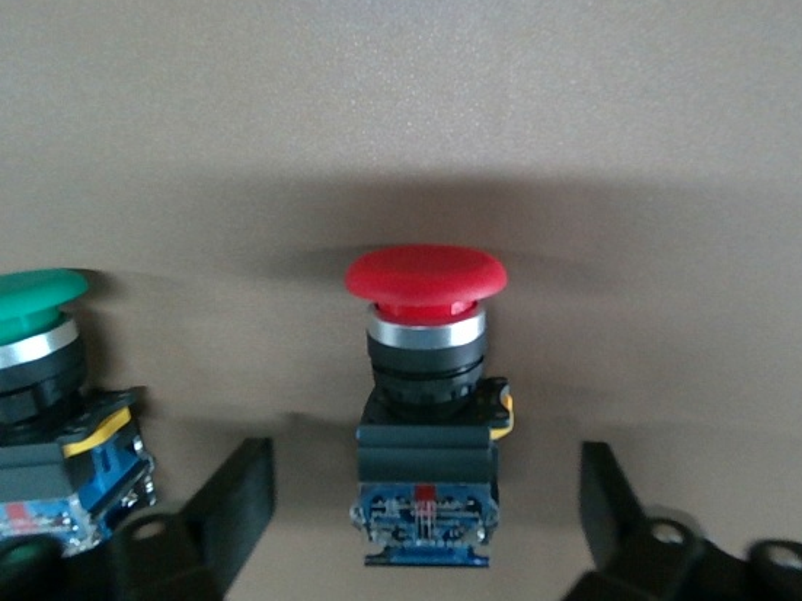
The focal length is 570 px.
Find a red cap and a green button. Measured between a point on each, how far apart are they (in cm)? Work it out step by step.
Red cap: pixel (418, 284), depth ≈ 13.0 cm
Green button: pixel (31, 294), depth ≈ 13.8 cm
Offset in the image plane ≈ 9.7 cm
Depth offset = 13.8 − 13.0 = 0.8 cm
Straight-line distance = √(offset in the image plane² + depth offset²) = √(9.7² + 0.8²) = 9.7 cm
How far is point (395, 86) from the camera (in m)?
0.15
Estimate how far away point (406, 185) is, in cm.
15.3
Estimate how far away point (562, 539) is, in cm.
17.3
